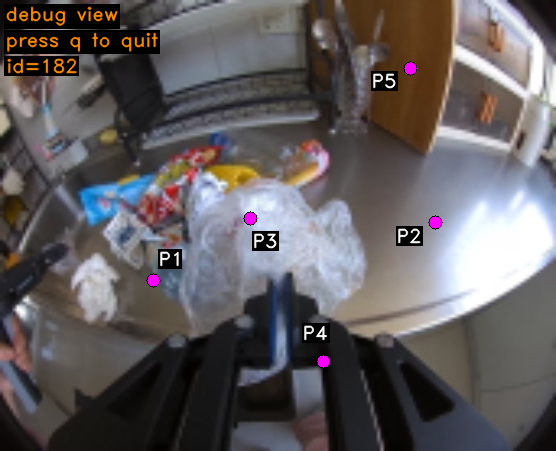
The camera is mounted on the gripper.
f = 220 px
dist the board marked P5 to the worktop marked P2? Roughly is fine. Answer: 246mm
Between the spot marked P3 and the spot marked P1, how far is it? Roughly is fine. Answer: 157mm
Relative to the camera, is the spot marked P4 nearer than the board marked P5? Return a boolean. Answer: true
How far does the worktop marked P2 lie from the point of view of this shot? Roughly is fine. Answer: 215mm
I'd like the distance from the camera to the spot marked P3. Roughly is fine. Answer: 132mm
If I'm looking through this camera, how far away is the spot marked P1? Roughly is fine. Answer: 205mm
